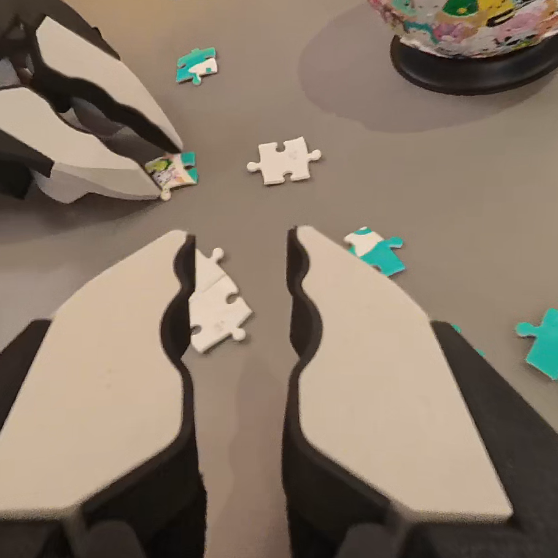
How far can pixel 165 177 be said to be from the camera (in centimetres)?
26.8

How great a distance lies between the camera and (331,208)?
0.779 ft

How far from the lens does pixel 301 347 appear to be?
106 millimetres

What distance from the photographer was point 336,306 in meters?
0.098

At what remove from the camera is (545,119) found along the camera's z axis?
0.791 feet

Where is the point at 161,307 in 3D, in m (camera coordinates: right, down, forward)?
(-0.023, 0.005, 0.095)

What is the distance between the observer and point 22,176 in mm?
254

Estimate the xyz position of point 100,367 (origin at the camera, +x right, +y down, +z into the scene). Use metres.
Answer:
(-0.030, 0.015, 0.081)

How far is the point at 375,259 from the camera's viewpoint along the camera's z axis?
21.3cm

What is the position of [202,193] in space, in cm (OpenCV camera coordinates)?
(-4.2, -4.6, 26.1)

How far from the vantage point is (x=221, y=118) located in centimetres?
29.1

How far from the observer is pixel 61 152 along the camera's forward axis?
0.227m
